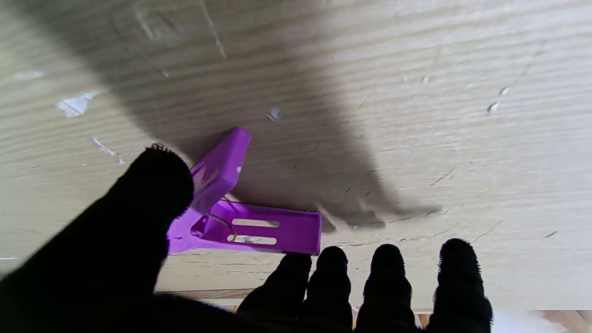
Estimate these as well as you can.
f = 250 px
Along the viewing direction, how far away is the spot at (465, 89)? A rough figure will do. 8 cm
What's the range from the camera to the spot at (274, 168)? A rough figure will do. 13 cm
how far the spot at (274, 168) from the spot at (477, 116)
A rough figure will do. 9 cm
